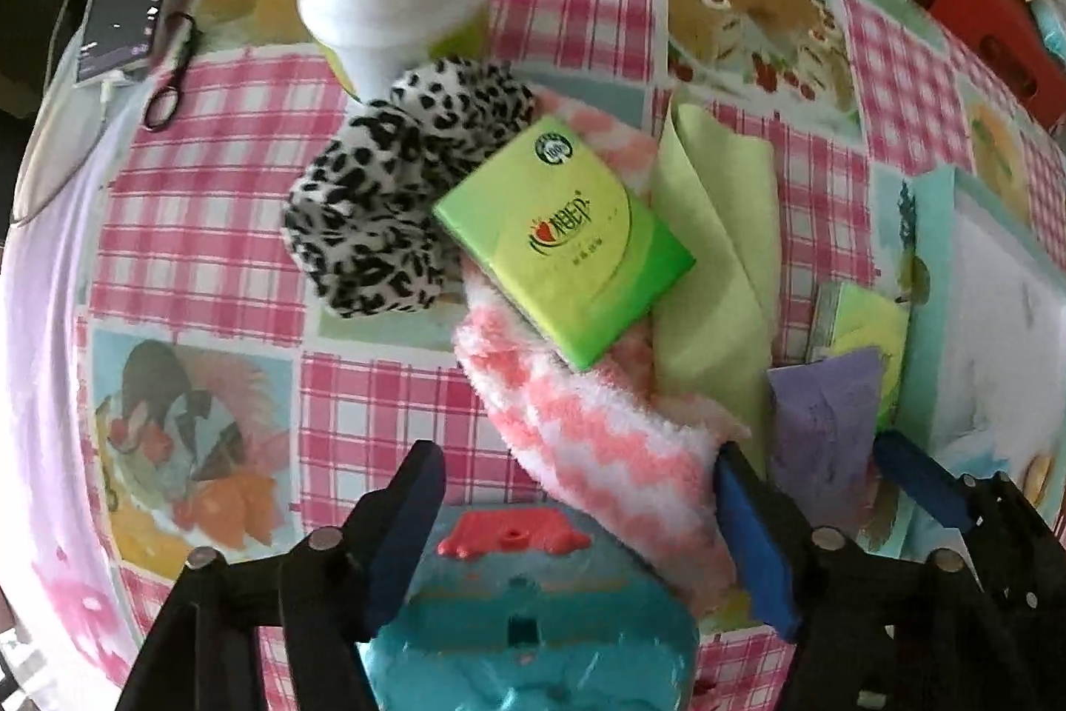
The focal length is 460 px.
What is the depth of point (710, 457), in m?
0.109
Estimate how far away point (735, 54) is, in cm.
17.6
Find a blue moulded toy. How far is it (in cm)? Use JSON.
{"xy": [530, 667], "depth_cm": 7.4}
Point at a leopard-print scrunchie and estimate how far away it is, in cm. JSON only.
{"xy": [382, 193], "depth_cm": 11.3}
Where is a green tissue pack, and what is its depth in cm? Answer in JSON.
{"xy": [567, 238], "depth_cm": 12.2}
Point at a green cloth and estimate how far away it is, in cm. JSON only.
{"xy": [715, 245], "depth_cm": 14.3}
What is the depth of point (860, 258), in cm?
18.6
